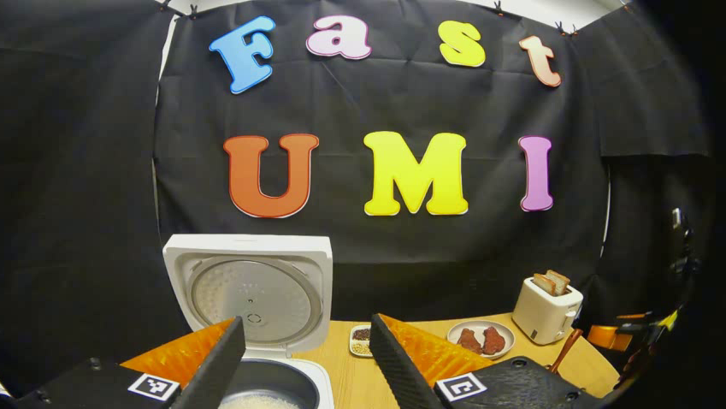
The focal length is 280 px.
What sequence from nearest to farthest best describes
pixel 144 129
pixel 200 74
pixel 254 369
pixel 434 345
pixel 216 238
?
pixel 434 345 → pixel 216 238 → pixel 254 369 → pixel 144 129 → pixel 200 74

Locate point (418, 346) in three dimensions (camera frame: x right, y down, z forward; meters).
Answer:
(0.028, 0.074, 0.109)

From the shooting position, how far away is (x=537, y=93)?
2.672 feet

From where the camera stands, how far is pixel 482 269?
891 mm

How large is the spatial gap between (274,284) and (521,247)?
2.984 ft

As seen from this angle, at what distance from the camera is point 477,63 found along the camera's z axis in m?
0.82

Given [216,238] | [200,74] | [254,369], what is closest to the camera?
[216,238]

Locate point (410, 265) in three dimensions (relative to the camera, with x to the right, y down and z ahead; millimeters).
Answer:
(161, 225, 866)

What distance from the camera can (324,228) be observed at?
0.86 m

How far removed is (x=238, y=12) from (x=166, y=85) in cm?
45.6

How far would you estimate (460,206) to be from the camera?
87.2 centimetres

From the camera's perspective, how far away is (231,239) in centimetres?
31.4

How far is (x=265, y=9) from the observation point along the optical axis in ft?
2.52

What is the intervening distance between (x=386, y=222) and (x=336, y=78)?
0.57m

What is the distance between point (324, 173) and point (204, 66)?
671 millimetres

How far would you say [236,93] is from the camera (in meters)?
0.82

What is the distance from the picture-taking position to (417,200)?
863mm

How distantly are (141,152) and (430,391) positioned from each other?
1.02 m

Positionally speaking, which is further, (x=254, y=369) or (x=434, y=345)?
(x=254, y=369)

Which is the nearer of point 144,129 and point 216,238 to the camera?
point 216,238

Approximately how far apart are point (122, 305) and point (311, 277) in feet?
2.62

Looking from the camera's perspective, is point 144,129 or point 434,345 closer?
point 434,345

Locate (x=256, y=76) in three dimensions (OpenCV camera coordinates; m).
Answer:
(-0.357, -0.518, 0.815)
